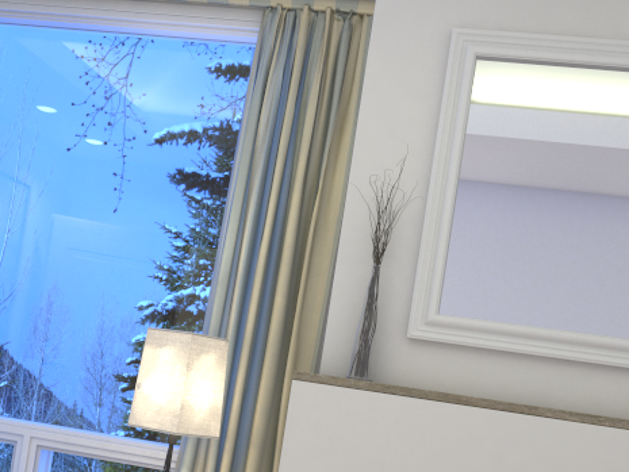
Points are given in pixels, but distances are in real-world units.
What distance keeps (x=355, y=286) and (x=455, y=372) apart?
0.40 m

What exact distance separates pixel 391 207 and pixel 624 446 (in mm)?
975

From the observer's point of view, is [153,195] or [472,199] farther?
[153,195]

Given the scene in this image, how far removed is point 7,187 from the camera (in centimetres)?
440

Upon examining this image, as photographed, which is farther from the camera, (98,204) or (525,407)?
(98,204)

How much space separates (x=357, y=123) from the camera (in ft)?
12.3

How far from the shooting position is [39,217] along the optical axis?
4.36m

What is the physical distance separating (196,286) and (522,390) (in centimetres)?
127

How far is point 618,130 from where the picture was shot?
3.60 m

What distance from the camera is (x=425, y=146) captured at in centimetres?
369

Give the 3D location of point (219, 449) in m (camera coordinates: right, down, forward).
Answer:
(-0.32, 0.72, 3.99)

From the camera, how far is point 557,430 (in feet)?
11.2

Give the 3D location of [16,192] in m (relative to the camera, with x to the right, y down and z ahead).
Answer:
(-1.10, -0.16, 4.39)

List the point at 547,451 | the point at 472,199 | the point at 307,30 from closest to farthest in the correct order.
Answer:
the point at 547,451 < the point at 472,199 < the point at 307,30

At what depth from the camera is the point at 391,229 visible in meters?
3.61

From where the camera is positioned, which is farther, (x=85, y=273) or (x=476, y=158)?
(x=85, y=273)

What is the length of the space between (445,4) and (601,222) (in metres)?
0.81

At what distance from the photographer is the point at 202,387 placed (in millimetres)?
3692

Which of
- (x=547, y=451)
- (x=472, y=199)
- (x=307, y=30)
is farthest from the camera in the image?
(x=307, y=30)

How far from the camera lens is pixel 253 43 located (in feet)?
14.2

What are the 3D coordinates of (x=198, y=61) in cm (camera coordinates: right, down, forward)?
(-42, -62, 436)

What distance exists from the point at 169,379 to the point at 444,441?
0.86 m

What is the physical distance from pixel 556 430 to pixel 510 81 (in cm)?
104
